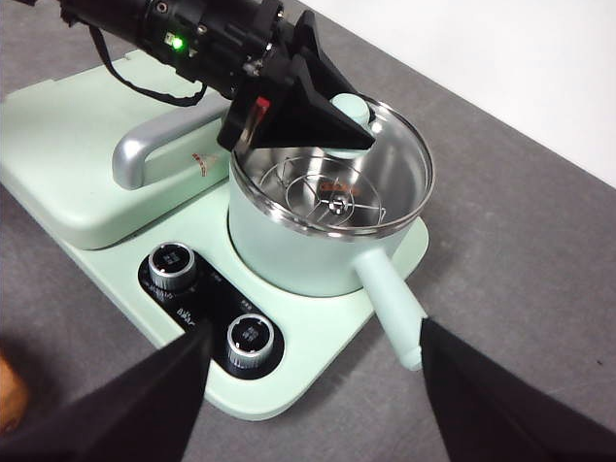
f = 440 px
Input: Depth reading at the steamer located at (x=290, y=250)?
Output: 312mm.
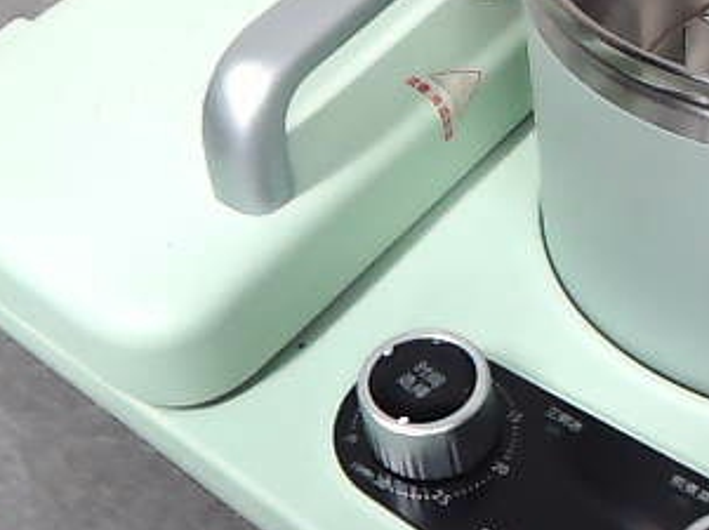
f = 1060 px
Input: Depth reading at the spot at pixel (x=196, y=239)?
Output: 289mm.
